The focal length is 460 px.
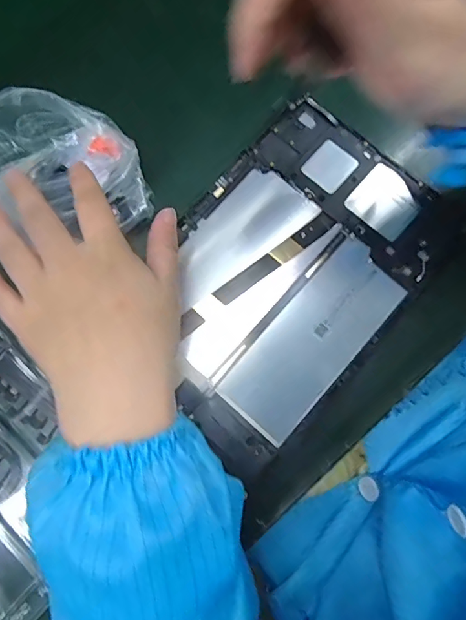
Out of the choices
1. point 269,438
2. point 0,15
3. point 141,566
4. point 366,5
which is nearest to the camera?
point 366,5

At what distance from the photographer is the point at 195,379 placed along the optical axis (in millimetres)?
291

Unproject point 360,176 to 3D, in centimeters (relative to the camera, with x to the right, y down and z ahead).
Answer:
(8.9, -9.3, 31.8)

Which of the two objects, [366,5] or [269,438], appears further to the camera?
[269,438]

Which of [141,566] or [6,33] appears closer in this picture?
[141,566]

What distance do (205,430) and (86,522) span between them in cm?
10.7

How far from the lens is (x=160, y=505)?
0.188 m

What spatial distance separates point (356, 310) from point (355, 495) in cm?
19.4

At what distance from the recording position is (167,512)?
18.7 centimetres

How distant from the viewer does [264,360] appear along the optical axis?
0.297m

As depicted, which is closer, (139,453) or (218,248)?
(139,453)

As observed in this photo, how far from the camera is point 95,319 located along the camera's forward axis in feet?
0.685

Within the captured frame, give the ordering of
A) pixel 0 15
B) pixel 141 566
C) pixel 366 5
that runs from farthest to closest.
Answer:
pixel 0 15
pixel 141 566
pixel 366 5

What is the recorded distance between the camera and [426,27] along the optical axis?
155 mm

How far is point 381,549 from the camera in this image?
351 mm

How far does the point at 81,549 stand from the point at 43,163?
0.795ft

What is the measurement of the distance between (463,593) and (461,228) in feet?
0.744

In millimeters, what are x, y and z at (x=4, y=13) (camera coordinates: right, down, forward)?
(-195, -254, 382)

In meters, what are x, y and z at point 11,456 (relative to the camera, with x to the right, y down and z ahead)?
(-0.148, 0.098, 0.305)

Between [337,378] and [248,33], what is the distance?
7.91 inches

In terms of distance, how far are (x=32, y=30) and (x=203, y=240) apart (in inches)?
10.49

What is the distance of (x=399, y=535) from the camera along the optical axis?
0.342 metres

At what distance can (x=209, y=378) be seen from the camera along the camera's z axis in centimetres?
29.1
